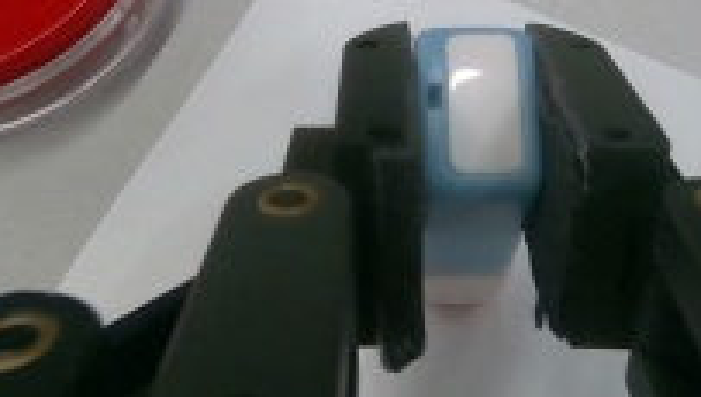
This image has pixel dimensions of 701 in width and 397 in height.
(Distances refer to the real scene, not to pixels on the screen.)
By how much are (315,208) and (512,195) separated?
0.101 ft

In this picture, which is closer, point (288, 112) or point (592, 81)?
point (592, 81)

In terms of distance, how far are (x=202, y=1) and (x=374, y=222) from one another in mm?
87

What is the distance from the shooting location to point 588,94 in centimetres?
9.0

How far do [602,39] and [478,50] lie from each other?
5.7 centimetres

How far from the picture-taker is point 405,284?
88mm

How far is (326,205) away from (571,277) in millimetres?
31

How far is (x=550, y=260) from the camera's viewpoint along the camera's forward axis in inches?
3.65

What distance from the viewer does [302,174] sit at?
8.4 centimetres

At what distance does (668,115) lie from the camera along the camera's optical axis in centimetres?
14.0

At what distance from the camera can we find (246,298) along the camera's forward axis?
2.60 inches

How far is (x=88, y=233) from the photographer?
0.136 metres

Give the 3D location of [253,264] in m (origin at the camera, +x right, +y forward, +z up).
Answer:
(-0.009, 0.070, -0.006)

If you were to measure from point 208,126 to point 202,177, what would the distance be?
1.1 cm

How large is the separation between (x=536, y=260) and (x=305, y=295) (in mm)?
43

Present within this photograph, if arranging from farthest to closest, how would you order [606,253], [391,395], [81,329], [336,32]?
[336,32] > [391,395] > [606,253] > [81,329]

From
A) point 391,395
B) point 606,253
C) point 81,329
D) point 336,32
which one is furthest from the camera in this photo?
point 336,32

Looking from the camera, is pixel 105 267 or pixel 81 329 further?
pixel 105 267

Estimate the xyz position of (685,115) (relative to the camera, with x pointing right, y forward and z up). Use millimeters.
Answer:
(65, 140, 16)

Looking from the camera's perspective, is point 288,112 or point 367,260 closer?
point 367,260

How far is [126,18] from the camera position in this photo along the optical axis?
14.2 cm

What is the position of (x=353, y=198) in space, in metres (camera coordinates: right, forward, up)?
(0.001, 0.086, 0.000)

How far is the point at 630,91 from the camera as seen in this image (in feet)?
0.299
